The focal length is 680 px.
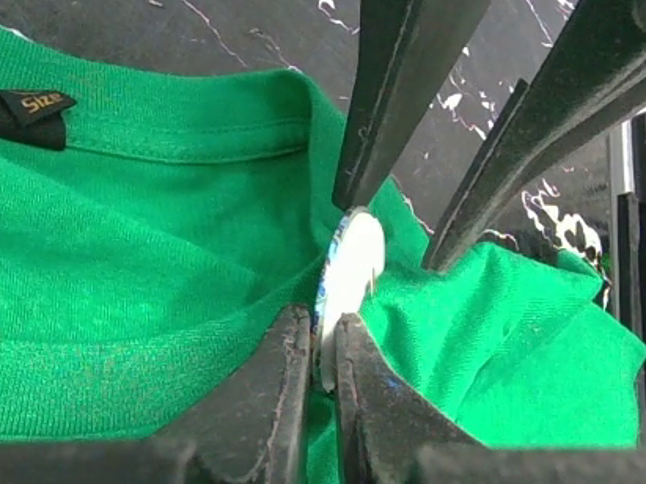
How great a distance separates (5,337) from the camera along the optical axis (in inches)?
5.43

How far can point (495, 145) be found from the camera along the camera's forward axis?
0.135 meters

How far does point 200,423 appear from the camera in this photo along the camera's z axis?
84mm

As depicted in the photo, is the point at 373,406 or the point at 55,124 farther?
the point at 55,124

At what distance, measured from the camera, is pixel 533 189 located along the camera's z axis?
12.32 inches

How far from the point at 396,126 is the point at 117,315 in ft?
0.250

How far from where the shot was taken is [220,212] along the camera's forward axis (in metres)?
0.181

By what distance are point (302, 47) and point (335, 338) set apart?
0.422 feet

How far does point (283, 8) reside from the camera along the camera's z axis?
0.226 m

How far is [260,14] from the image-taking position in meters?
0.217

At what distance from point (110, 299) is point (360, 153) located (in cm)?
6.5

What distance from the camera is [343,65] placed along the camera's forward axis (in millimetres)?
240

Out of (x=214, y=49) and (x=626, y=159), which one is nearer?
(x=214, y=49)

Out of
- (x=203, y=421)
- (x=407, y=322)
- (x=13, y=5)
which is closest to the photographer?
(x=203, y=421)

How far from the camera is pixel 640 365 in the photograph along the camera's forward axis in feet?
1.107

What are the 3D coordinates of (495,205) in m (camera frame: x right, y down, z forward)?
(0.037, -0.008, 0.145)

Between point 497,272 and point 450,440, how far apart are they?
14.3 cm

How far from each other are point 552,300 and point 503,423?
0.163 ft

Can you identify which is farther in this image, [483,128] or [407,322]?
[483,128]

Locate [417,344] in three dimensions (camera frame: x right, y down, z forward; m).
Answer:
(0.027, 0.029, 0.192)

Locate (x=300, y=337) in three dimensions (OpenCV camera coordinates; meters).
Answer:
(-0.004, 0.017, 0.123)

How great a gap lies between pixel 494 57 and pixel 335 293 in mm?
217

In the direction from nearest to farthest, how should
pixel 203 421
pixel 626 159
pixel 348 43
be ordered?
pixel 203 421 → pixel 348 43 → pixel 626 159
